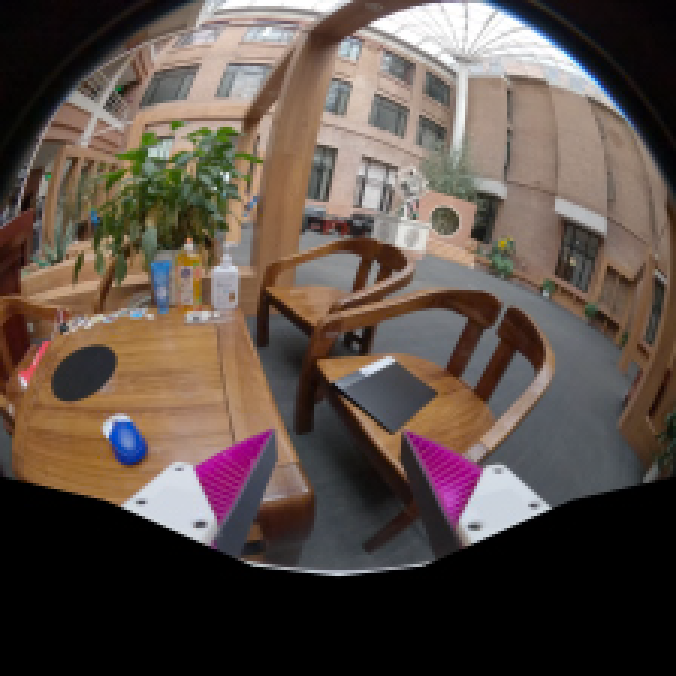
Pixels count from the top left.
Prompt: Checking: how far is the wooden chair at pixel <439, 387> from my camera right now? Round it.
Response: The camera is 0.87 m from the wooden chair at pixel <439, 387>.

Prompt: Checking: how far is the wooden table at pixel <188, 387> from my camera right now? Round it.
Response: The camera is 0.42 m from the wooden table at pixel <188, 387>.

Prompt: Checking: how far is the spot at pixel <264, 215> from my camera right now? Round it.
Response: The camera is 1.59 m from the spot at pixel <264, 215>.

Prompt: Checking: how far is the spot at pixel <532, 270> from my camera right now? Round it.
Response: The camera is 5.46 m from the spot at pixel <532, 270>.

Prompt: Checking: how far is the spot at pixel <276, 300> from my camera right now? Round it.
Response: The camera is 1.31 m from the spot at pixel <276, 300>.

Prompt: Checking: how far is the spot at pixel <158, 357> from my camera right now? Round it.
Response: The camera is 0.47 m from the spot at pixel <158, 357>.

